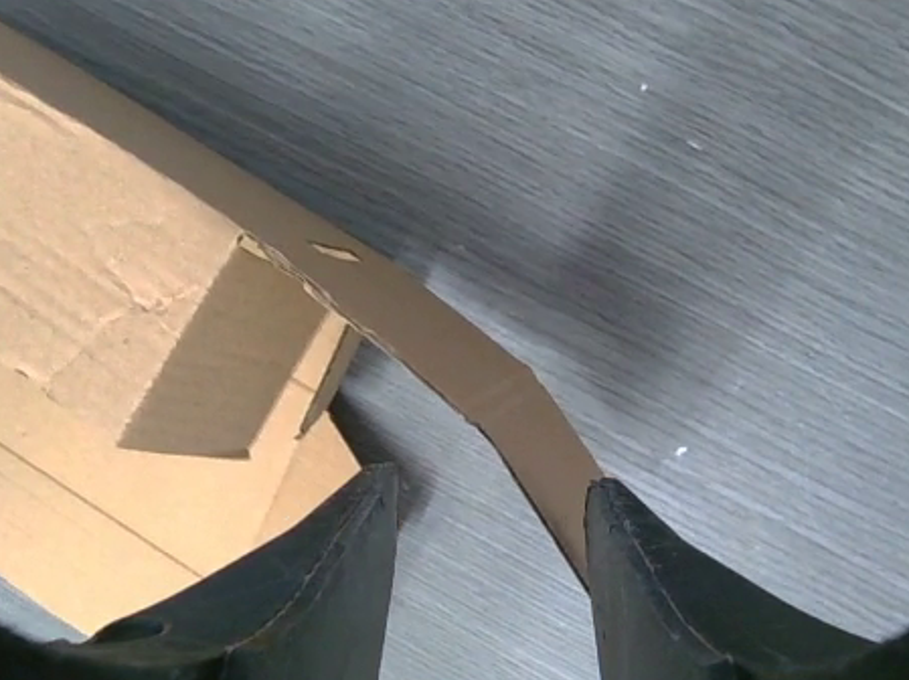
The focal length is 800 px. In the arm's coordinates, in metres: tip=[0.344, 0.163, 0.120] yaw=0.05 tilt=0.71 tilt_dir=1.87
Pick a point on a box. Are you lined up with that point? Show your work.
Box: at (106, 330)
Going straight down, the gripper lands at: (533, 424)
Gap right in the image ~ -0.080 m
Gap up in the image ~ 0.027 m
Image right, in the arm's axes = (cos(yaw), sin(yaw)) = (cos(0.05), sin(0.05)) = (0.999, 0.050)
Image up, in the arm's axes = (-sin(yaw), cos(yaw)) = (-0.050, 0.999)
Move = gap right * image right + gap up * image up = -0.080 * (0.999, 0.050) + 0.027 * (-0.050, 0.999) = (-0.081, 0.023) m
Target = tip + move = (0.344, 0.163) + (-0.081, 0.023) = (0.263, 0.186) m
Distance to move = sqrt((-0.081)**2 + 0.023**2) = 0.084 m
Lined up (within 0.02 m)? 0.084 >= 0.02, so no
